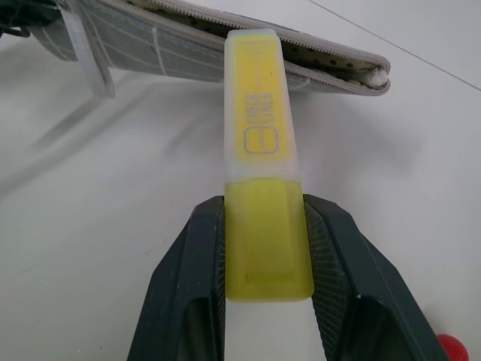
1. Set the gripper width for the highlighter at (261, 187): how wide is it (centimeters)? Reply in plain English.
Something like 2.2 centimetres.
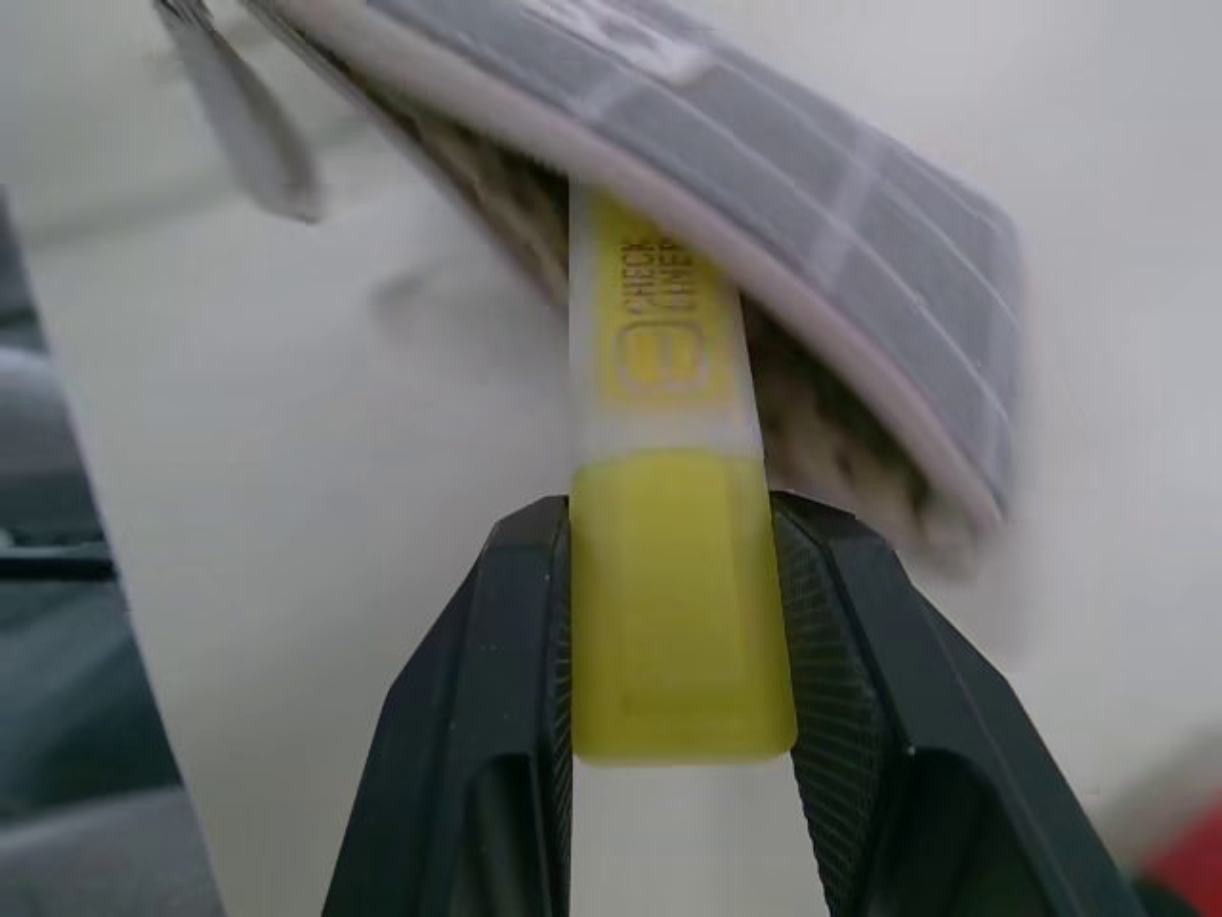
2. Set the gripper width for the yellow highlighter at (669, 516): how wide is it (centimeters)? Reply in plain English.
Something like 2.3 centimetres.
